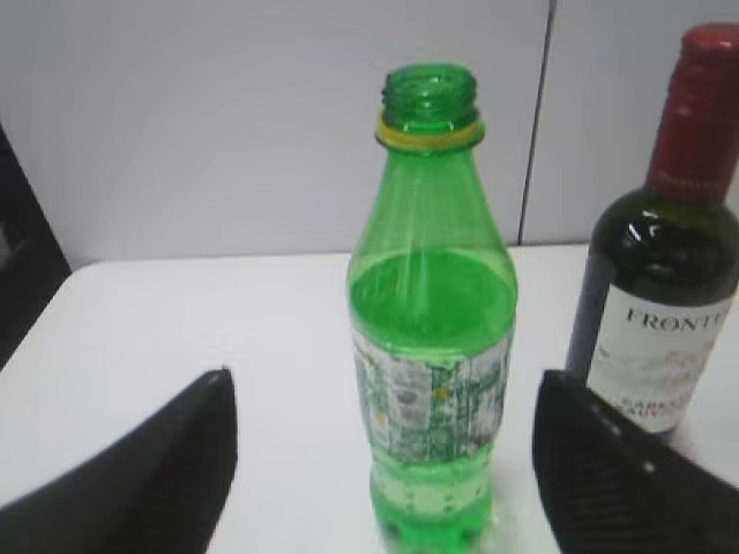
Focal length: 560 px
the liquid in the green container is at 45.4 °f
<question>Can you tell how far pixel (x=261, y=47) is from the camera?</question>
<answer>approx. 42.2 centimeters</answer>
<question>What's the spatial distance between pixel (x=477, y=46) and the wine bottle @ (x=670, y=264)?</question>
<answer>approx. 25.9 centimeters</answer>
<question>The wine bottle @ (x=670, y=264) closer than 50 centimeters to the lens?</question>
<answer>yes</answer>
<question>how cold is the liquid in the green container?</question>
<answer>it's at 45.4 °f.</answer>
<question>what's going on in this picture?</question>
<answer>an open green plastic bottle with liquid in it stands on a white surface between two dark gripper fingers, with a wine bottle off to the right.</answer>
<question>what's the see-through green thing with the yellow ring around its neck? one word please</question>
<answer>bottle</answer>
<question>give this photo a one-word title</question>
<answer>bottles</answer>
